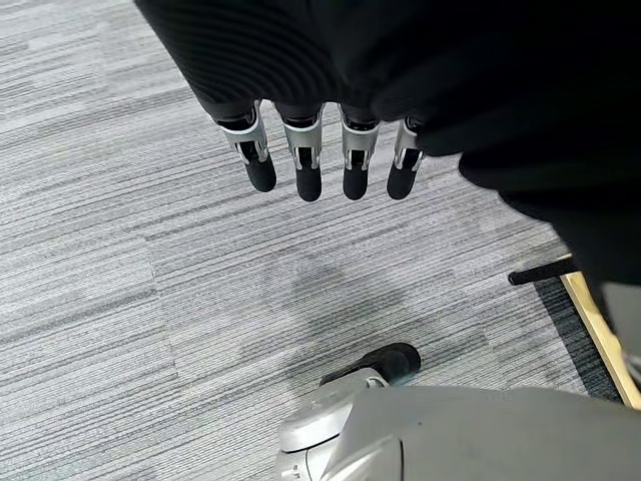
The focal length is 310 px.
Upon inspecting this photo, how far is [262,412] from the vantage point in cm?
49.6

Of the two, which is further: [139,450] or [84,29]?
[84,29]

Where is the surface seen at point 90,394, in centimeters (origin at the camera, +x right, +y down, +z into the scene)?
(-36.7, 21.0, 48.6)

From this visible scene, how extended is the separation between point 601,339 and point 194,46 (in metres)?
0.59

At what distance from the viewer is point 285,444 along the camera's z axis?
27.4cm

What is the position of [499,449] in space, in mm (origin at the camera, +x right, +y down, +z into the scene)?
(51, 57, 94)

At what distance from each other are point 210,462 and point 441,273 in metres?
0.48

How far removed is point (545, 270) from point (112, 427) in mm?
699

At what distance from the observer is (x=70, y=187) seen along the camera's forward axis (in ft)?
1.84

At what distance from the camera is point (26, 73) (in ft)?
2.01

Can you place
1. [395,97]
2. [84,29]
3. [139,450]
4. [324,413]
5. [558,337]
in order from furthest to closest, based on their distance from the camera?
1. [84,29]
2. [558,337]
3. [139,450]
4. [324,413]
5. [395,97]

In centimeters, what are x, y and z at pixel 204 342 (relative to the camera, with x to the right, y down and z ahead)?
(-20.2, 13.7, 51.5)

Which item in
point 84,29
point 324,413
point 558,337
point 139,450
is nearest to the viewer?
point 324,413

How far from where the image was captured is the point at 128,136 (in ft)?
1.94

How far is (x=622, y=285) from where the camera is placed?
0.07m

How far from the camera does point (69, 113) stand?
0.59 m

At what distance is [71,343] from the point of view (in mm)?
502

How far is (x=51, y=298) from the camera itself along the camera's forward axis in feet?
1.69

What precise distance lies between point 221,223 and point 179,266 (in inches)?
4.00

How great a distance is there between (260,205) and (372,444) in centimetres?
49.5

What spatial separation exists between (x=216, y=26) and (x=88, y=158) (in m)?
0.67

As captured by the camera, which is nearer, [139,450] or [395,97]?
[395,97]

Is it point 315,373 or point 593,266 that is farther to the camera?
point 315,373
